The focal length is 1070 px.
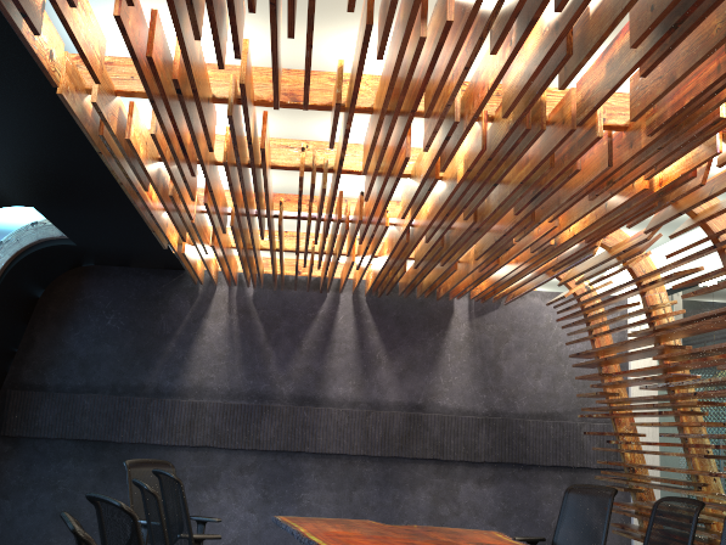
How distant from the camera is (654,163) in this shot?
17.7 ft

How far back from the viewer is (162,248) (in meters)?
9.82

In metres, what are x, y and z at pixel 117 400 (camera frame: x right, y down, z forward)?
(-2.52, 1.29, 11.21)

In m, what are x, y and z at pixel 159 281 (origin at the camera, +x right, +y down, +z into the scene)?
(-2.15, 0.09, 11.42)

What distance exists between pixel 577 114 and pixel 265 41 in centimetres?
188

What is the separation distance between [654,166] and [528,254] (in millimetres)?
3232

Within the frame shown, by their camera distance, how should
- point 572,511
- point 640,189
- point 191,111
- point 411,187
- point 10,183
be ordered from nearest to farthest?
point 191,111, point 640,189, point 411,187, point 10,183, point 572,511

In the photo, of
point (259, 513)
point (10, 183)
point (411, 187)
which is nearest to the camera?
point (411, 187)

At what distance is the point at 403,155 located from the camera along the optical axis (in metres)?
5.70

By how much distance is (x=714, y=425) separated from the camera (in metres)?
7.28

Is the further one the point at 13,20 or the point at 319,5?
the point at 319,5

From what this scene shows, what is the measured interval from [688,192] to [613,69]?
2.01 meters

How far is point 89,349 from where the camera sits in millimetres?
11277

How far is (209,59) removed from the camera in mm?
6093

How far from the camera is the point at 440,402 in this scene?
11457mm

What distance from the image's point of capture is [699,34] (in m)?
3.87

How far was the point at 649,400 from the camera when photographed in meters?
8.54

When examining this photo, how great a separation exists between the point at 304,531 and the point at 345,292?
3.88m

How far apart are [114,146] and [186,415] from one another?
5832 mm

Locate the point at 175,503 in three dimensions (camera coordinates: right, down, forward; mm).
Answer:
(-1167, 1415, 6909)

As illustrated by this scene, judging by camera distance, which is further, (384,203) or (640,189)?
(384,203)

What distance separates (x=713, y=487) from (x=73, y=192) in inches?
202

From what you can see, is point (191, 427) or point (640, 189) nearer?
point (640, 189)
